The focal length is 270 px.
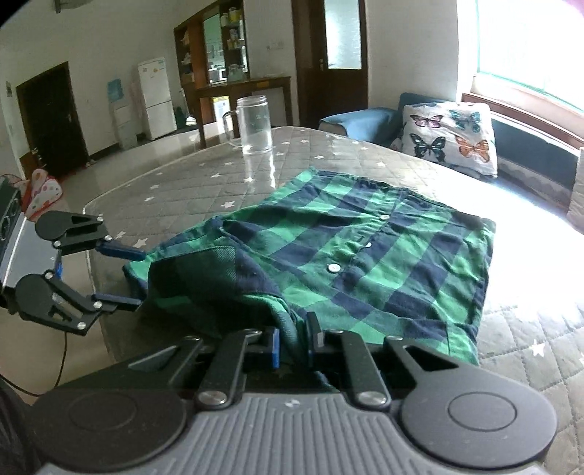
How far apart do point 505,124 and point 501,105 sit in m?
0.475

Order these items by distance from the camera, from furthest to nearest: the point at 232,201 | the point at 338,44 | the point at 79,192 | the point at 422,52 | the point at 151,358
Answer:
the point at 79,192, the point at 338,44, the point at 422,52, the point at 232,201, the point at 151,358

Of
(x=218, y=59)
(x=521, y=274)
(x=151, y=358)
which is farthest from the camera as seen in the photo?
(x=218, y=59)

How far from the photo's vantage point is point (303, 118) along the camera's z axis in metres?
2.699

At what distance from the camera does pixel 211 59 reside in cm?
384.5

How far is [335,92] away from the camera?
95.82 inches

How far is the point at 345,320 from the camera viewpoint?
0.776ft

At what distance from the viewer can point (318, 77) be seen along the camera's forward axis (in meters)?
2.485

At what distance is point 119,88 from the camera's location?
3.343 metres

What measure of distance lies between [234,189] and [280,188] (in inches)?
3.65

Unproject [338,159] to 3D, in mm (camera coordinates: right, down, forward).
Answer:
(103, -210, 576)

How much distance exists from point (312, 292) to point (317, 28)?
3019 millimetres

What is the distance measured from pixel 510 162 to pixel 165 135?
4.878 m

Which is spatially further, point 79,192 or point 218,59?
point 218,59

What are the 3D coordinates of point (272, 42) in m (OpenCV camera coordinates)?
(-0.223, -2.341, 2.338)

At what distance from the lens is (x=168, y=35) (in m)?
3.378

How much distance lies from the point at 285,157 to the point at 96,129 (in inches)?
191.10

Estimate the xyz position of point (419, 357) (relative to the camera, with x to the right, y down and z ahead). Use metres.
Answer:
(0.042, 0.035, 0.079)

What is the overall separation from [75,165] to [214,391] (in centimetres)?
530.1

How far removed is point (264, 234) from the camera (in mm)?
357

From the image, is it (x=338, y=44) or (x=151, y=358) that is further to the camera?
(x=338, y=44)

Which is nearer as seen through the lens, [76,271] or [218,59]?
[76,271]

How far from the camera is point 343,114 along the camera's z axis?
1545mm
